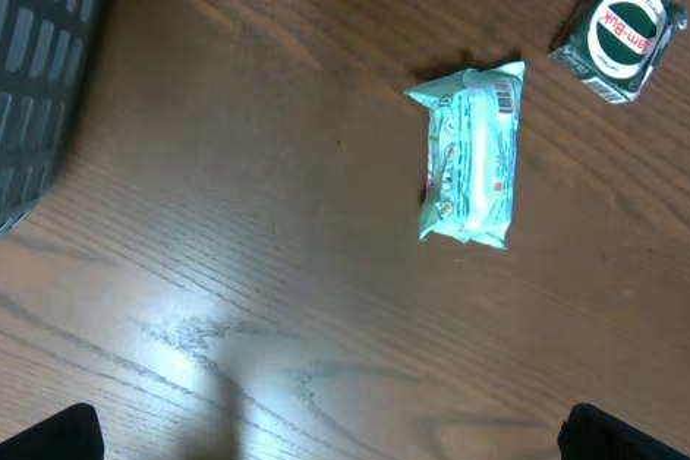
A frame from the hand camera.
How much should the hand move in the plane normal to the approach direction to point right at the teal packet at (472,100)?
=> It's 9.1 centimetres to the right and 3.4 centimetres up in the gripper's frame.
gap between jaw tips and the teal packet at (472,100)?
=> Looks like 26.3 centimetres.
